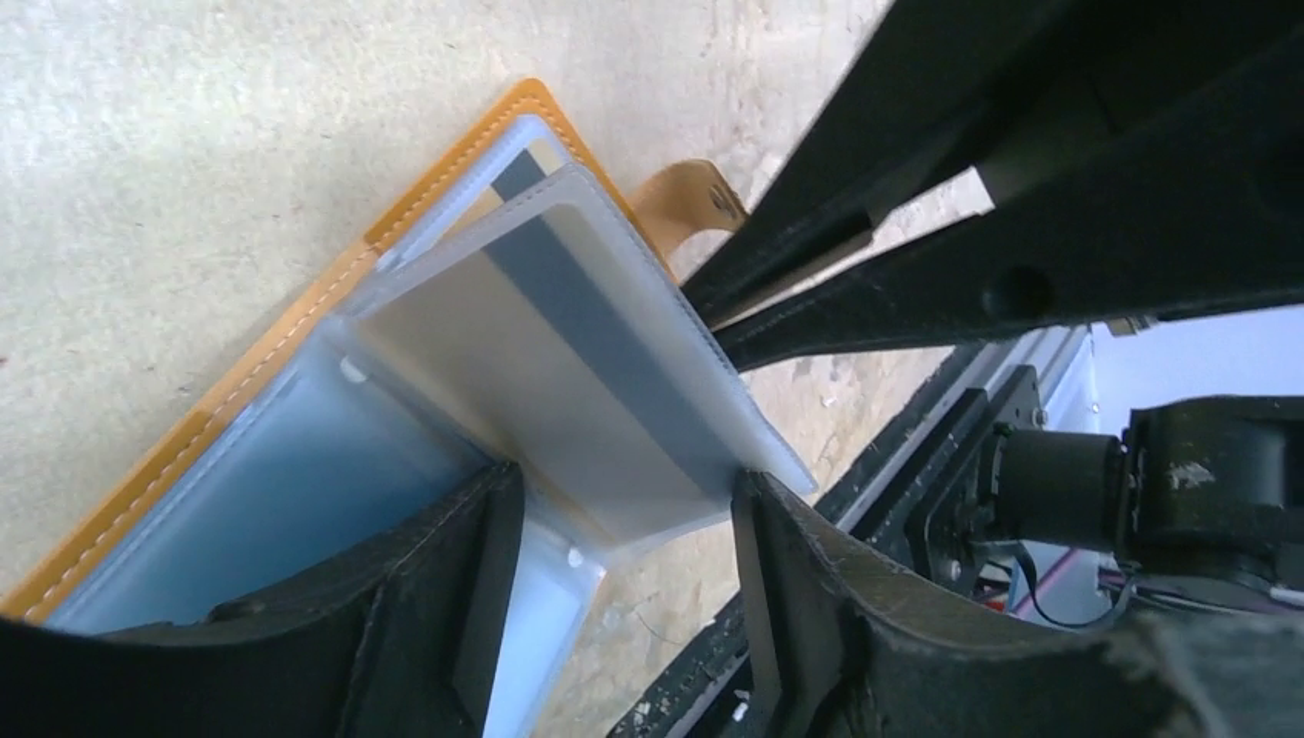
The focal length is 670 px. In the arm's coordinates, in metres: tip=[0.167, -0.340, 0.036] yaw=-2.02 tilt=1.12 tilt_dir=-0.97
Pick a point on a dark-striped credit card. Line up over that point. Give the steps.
Dark-striped credit card: at (608, 323)
Where the gripper would land: (628, 481)
Error right in the image ≈ -0.026 m
Error up in the image ≈ 0.032 m
Image right, in the arm's axes = (cos(yaw), sin(yaw)) = (cos(-2.02), sin(-2.02)) = (-0.434, -0.901)
Image up, in the arm's axes = (-sin(yaw), cos(yaw)) = (0.901, -0.434)
Move = error right × image right + error up × image up = -0.026 × (-0.434, -0.901) + 0.032 × (0.901, -0.434) = (0.040, 0.010) m
New position = tip + move = (0.167, -0.340) + (0.040, 0.010) = (0.207, -0.330) m
Distance to move = √(0.040² + 0.010²) = 0.041 m
Lined up before moving (within 0.02 m)? 0.041 ≥ 0.02, so no
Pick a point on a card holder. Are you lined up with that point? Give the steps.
Card holder: at (277, 362)
Where the gripper would land: (628, 481)
Error right in the image ≈ -0.064 m
Error up in the image ≈ 0.025 m
Image right, in the arm's axes = (cos(yaw), sin(yaw)) = (cos(-2.02), sin(-2.02)) = (-0.434, -0.901)
Image up, in the arm's axes = (-sin(yaw), cos(yaw)) = (0.901, -0.434)
Move = error right × image right + error up × image up = -0.064 × (-0.434, -0.901) + 0.025 × (0.901, -0.434) = (0.050, 0.047) m
New position = tip + move = (0.167, -0.340) + (0.050, 0.047) = (0.217, -0.293) m
Distance to move = √(0.050² + 0.047²) = 0.069 m
Lined up (within 0.02 m)? 0.069 ≥ 0.02, so no
